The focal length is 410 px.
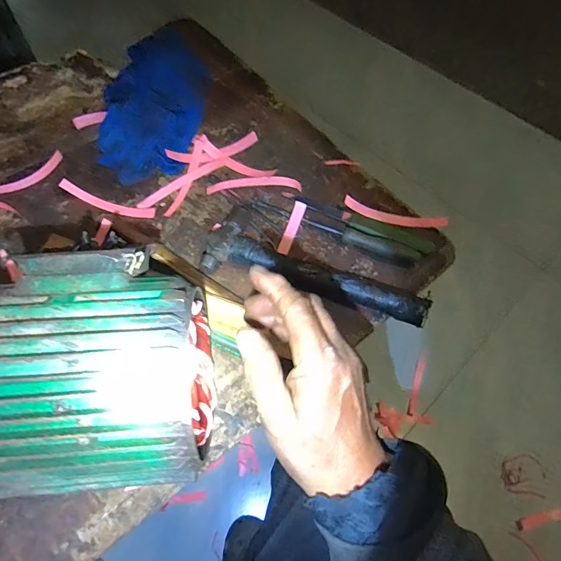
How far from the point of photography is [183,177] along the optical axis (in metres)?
0.61

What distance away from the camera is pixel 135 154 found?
0.62m

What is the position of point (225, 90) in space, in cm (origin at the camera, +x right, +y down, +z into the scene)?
(-9.4, -32.5, 69.2)

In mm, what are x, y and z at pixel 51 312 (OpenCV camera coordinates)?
(-184, 25, 325)

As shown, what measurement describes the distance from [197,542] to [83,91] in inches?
36.71

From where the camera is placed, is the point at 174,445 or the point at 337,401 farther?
the point at 174,445

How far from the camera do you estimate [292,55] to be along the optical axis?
5.642ft

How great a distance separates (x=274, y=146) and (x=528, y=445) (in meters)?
0.95

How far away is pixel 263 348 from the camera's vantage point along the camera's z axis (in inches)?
10.99

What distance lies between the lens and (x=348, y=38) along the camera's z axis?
62.63 inches

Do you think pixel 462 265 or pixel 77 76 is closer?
pixel 77 76

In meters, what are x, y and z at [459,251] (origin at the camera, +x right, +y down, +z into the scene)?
(0.626, -0.103, 1.417)

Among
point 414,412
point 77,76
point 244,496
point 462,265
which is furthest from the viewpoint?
point 462,265

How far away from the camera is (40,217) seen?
0.57 metres

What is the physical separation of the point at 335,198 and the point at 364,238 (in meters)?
0.08

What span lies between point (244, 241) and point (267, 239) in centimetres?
4.7

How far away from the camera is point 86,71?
71.9 cm

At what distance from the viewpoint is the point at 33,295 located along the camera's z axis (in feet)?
1.10

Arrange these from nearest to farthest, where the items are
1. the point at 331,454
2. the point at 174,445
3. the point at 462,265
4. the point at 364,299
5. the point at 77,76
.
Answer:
the point at 331,454, the point at 174,445, the point at 364,299, the point at 77,76, the point at 462,265

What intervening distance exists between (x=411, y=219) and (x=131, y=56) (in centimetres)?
55.2

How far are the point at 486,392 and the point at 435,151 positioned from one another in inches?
34.72

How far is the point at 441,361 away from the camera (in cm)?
124.0

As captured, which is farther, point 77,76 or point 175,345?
point 77,76
